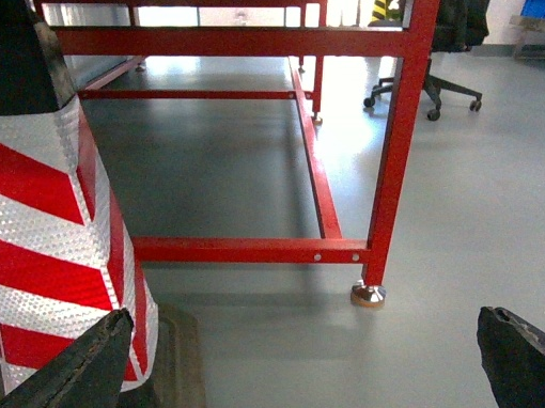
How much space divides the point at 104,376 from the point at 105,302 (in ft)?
1.785

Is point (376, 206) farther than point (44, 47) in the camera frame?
Yes

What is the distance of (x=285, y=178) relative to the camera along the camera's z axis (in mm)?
1585

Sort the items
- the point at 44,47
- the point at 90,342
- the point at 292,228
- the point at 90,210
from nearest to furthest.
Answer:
the point at 90,342, the point at 44,47, the point at 90,210, the point at 292,228

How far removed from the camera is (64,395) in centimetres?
6.8

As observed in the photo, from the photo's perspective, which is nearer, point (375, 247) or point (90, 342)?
point (90, 342)

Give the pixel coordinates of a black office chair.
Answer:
(438, 40)

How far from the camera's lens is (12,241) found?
1.712 feet

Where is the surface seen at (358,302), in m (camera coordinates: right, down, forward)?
(0.197, 0.228, 0.979)

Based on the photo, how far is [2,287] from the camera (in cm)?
54.0

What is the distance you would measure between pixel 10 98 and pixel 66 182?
0.350ft

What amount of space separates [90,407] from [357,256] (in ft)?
2.884

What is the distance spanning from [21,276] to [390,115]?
0.644 meters

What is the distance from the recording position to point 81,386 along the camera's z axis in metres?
0.073

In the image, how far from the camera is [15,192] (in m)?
0.503

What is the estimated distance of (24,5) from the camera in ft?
1.515

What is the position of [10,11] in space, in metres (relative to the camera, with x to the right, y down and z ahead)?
(-0.275, -0.203, 0.456)

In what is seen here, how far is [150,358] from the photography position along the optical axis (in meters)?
0.670
